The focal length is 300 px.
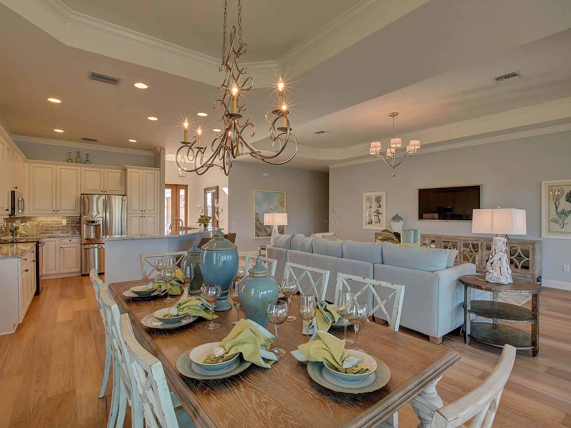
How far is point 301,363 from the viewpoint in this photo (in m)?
1.18

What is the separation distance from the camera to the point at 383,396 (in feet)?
3.15

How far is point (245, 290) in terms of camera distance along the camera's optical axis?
1.46 metres

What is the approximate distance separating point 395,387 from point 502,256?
258 cm

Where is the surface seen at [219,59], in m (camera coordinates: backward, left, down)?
(-3.11, 0.69, -1.62)

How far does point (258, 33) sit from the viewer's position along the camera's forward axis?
2.64 metres

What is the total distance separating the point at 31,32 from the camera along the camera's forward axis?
2.25 metres

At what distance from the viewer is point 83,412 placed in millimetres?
1943

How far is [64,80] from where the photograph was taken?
303 centimetres

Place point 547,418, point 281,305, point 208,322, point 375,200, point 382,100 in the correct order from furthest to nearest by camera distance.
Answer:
point 375,200, point 382,100, point 547,418, point 208,322, point 281,305

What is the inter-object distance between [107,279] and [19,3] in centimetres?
324

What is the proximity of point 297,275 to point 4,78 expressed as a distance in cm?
398

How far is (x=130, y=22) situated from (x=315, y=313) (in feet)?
9.13

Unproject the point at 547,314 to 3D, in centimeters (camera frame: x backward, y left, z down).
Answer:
(-378, -330, 127)

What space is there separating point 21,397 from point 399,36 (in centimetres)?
377

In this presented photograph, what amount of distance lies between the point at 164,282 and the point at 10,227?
4836 mm

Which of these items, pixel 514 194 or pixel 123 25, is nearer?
pixel 123 25

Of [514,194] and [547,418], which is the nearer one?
[547,418]

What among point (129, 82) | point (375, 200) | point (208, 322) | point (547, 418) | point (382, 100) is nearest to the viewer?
point (208, 322)

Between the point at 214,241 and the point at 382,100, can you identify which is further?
the point at 382,100

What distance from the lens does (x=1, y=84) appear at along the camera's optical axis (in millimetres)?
3209

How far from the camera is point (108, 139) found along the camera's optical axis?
18.4 feet

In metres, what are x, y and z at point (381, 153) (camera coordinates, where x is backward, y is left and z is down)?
(-7.01, -2.25, -1.42)
